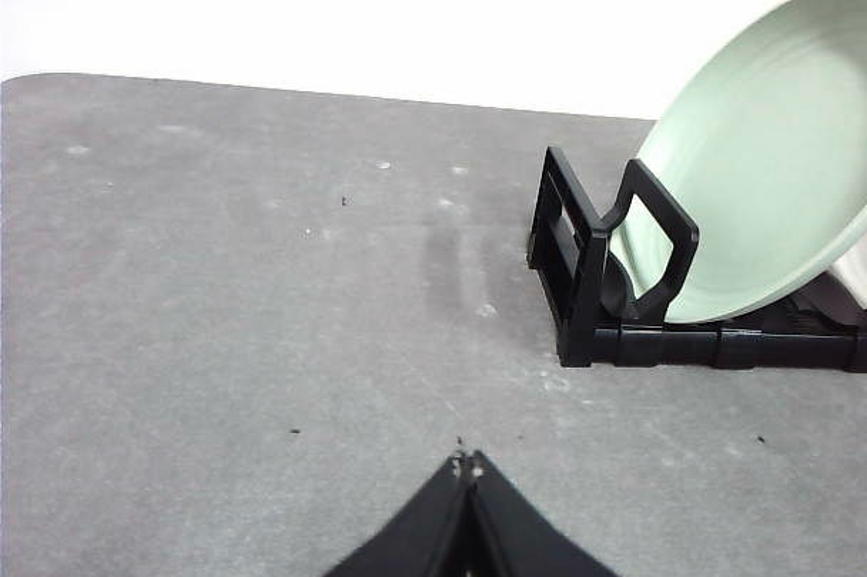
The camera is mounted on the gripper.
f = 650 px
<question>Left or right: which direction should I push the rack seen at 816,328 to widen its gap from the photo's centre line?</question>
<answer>right</answer>
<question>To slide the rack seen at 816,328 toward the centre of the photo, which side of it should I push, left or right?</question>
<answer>right</answer>
